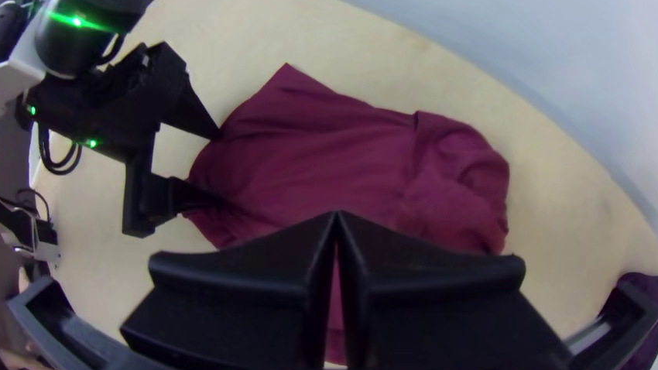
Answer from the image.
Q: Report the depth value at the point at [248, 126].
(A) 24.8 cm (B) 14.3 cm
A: A
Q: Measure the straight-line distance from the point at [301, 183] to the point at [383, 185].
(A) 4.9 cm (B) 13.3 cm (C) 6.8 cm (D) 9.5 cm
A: C
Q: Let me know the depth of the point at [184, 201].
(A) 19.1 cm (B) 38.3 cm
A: A
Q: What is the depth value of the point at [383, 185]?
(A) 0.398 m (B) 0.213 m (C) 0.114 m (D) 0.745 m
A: B
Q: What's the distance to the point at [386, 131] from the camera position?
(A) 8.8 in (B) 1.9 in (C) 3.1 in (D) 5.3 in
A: A
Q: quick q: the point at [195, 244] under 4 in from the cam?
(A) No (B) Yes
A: A
